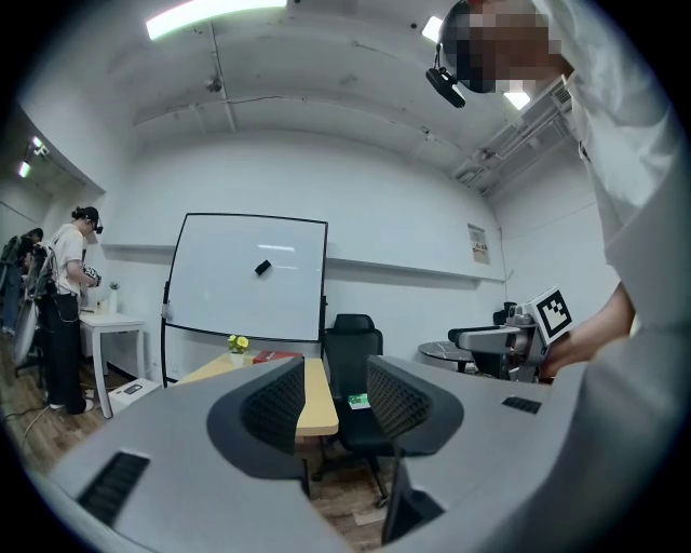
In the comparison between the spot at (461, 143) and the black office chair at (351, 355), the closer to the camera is the black office chair at (351, 355).
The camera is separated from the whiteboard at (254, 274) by 1.07 meters.
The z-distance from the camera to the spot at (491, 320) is 1.85 meters.
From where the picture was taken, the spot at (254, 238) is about 1.11 meters away.
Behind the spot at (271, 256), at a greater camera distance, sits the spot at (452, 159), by 0.71 meters.
